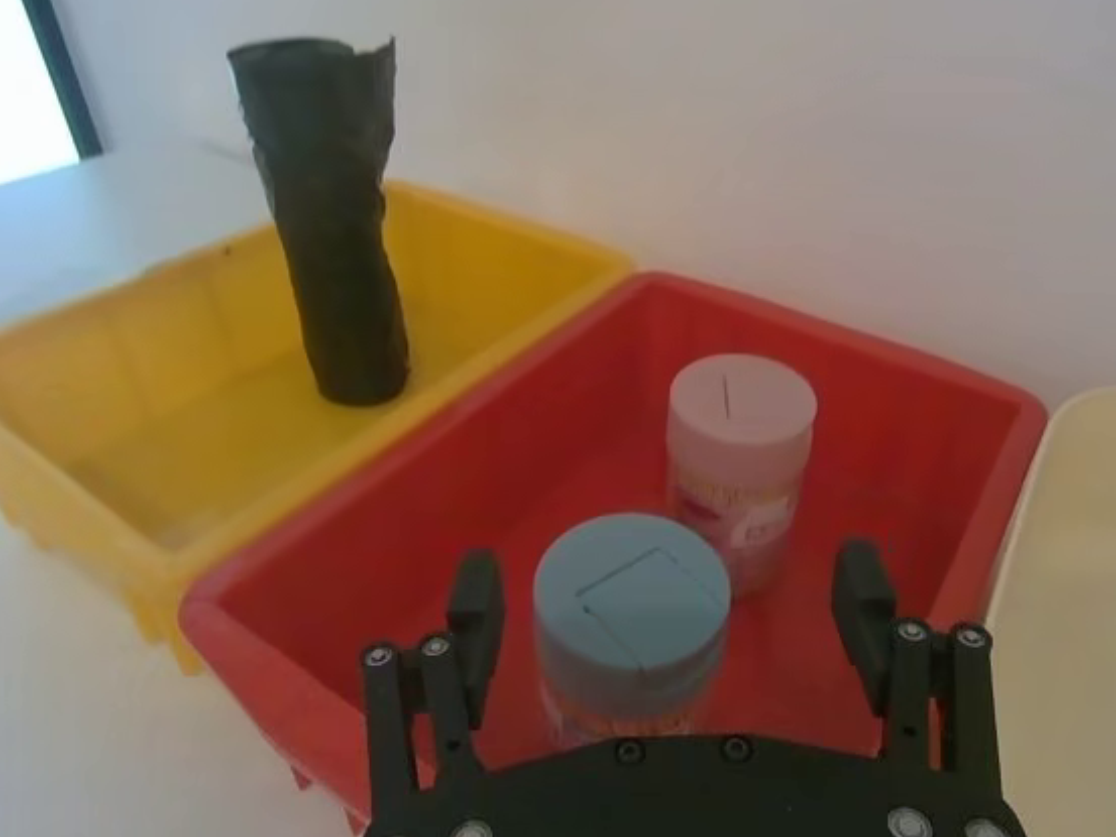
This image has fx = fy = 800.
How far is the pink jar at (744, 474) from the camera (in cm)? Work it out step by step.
Physical span ≈ 4.2 cm
Opposite edges: (666, 463), (801, 483)
Apparent span = √((801 - 666)² + (483 - 463)²) = 136 px
Depth = focal length × physical span / apparent span = 800 × 4.2 / 136 = 24.7 cm
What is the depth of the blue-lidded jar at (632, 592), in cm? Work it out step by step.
Physical span ≈ 4.9 cm
Opposite edges: (632, 513), (632, 723)
Apparent span = 723 - 513 = 210 px
Depth = focal length × physical span / apparent span = 800 × 4.9 / 210 = 18.7 cm
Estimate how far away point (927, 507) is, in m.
0.295
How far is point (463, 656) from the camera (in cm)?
14.9
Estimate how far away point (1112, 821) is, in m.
0.216
